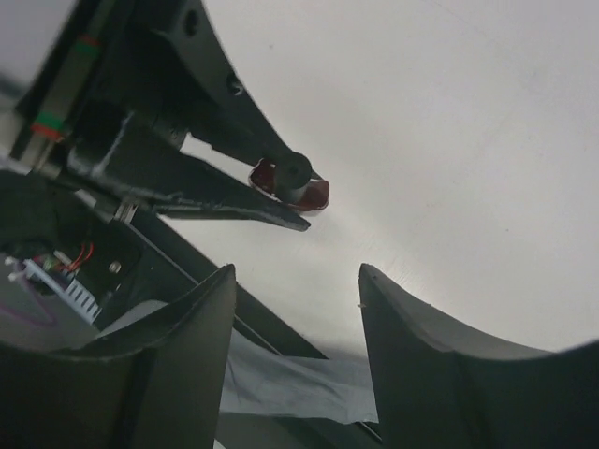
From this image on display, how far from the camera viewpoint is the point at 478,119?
0.45 m

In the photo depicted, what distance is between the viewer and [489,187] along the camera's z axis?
0.45m

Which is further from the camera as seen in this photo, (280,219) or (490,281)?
(490,281)

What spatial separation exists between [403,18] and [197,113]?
0.43 meters

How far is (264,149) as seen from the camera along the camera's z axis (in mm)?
172

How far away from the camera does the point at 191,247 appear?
478 millimetres

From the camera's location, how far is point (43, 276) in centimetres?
49.4

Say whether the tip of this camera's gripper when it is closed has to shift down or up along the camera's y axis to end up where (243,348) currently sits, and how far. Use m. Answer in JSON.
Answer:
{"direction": "down", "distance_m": 0.117}

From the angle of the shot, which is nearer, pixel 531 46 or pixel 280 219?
pixel 280 219

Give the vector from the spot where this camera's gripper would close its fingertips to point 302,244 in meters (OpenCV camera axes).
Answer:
(0.004, 0.002, 0.313)

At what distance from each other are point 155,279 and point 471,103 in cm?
46.3

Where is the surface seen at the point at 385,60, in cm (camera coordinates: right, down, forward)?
(11.0, -22.0, 47.2)

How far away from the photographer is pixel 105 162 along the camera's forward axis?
0.10 metres

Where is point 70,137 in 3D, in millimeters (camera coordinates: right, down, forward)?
(-66, -26, 104)

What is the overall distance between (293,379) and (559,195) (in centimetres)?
38.4

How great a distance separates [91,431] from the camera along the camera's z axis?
0.05 meters

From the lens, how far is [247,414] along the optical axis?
44.6 centimetres

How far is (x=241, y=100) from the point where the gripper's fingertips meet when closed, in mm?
76

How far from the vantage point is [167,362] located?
7.3 cm

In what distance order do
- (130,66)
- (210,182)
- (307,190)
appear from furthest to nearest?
(307,190)
(210,182)
(130,66)

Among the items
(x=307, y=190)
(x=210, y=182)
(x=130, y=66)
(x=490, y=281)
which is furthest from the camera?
(x=490, y=281)

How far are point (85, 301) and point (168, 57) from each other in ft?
1.51

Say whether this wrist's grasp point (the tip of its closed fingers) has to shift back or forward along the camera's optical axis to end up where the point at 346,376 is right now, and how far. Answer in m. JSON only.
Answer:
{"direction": "forward", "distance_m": 0.248}

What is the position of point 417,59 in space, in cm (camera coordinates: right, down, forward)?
(15.1, -21.9, 46.8)

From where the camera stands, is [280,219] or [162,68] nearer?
[162,68]

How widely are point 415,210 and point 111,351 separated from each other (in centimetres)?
42.8

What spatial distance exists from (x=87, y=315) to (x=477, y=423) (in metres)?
0.53
